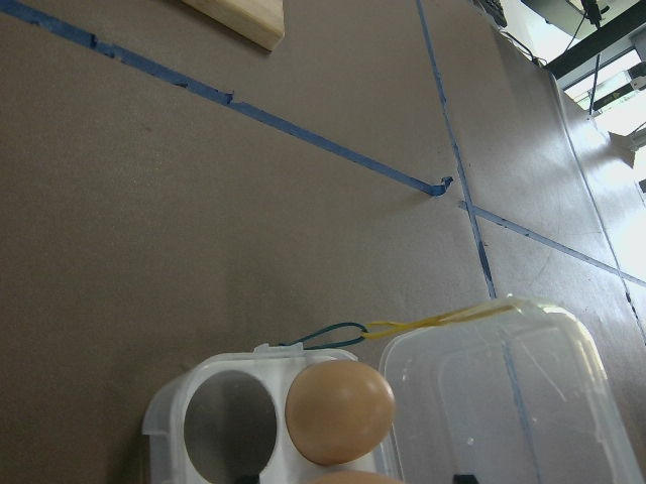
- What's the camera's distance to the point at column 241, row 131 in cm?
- Around 29.0 centimetres.
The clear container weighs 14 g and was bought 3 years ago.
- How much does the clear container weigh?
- 14 g
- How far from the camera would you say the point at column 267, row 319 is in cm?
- Roughly 25.0 centimetres from the viewpoint.
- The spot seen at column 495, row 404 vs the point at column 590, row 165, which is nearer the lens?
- The spot seen at column 495, row 404 is in front.
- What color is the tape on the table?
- Blue
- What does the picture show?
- A tabletop marked with strips of tape, with a white holder containing brownish egg-like objects, a clear plastic container, and a piece of wood at the top.
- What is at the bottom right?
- A clear plastic container
